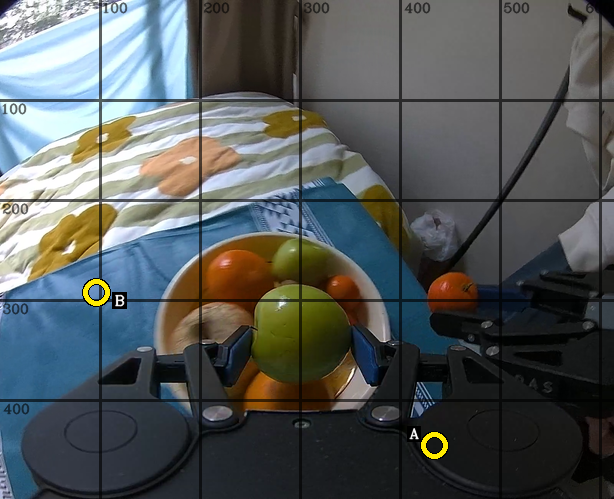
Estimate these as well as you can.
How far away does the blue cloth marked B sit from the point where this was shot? I'd say 26.7 cm.
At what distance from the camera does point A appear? Point A sits about 4.7 cm away.
